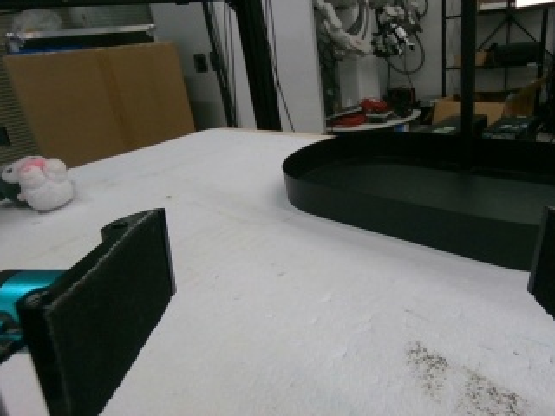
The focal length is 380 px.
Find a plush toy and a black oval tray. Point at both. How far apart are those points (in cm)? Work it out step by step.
Plush toy: pixel (35, 184), depth ≈ 40.9 cm
Black oval tray: pixel (385, 182), depth ≈ 37.0 cm
Gap across the image ≈ 37.5 cm
Depth gap = 40.9 - 37.0 = 3.9 cm
Straight-line distance = sqrt(gap across the image^2 + depth gap^2) = sqrt(37.5^2 + 3.9^2) = 37.7 cm
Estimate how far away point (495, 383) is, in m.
0.155
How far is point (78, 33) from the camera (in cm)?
177.5
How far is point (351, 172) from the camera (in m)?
0.404
